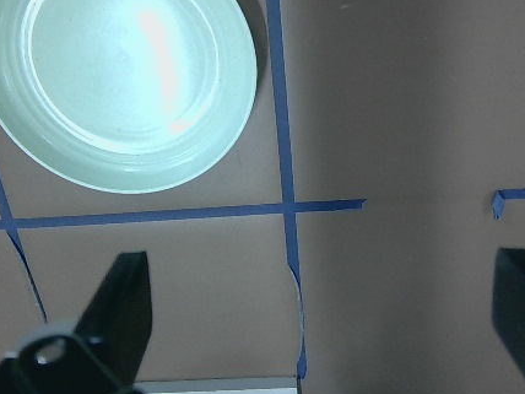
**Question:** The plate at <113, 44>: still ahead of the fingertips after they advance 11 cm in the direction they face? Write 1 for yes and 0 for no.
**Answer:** 1

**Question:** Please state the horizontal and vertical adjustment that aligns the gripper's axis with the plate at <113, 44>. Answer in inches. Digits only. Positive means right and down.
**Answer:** -5.3, -1.7

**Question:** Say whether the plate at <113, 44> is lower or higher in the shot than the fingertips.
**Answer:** higher

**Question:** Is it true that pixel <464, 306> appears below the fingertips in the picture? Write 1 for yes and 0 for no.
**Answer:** 1

